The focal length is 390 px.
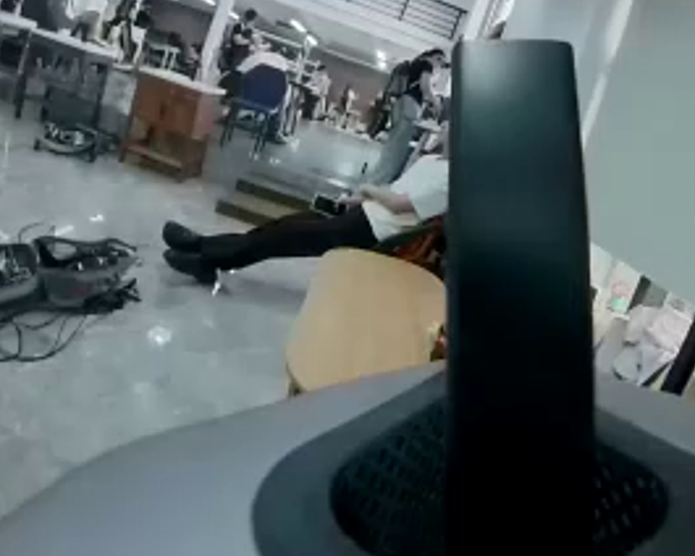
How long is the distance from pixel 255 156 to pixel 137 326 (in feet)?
8.52

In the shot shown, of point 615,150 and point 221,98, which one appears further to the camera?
point 221,98

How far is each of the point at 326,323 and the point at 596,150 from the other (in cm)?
183.6

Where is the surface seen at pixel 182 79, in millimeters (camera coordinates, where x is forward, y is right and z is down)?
(3002, -1402, -1473)

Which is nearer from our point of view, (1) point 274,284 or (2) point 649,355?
(2) point 649,355

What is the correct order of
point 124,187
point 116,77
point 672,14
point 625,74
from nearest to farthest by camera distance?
point 672,14 → point 625,74 → point 124,187 → point 116,77

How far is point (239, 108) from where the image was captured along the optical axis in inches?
145.62

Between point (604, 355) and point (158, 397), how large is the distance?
1.52 metres

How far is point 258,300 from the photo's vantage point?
2102mm

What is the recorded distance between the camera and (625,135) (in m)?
1.64

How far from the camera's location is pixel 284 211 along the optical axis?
3132mm

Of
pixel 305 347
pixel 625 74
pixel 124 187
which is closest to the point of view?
pixel 305 347

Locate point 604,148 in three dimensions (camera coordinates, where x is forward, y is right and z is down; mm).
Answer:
(1825, 1415, -682)

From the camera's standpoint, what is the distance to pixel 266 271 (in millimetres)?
2408

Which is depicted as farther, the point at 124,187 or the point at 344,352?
the point at 124,187

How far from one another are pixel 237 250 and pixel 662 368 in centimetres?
181.7

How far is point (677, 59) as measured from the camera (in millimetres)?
1250

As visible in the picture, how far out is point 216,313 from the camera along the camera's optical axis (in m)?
1.91

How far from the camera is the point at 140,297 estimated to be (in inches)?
72.01

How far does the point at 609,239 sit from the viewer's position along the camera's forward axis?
168.9 cm

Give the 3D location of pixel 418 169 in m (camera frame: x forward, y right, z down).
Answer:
(2.052, 0.359, -0.570)

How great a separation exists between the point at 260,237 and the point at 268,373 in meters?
0.65

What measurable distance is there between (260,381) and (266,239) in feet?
2.19
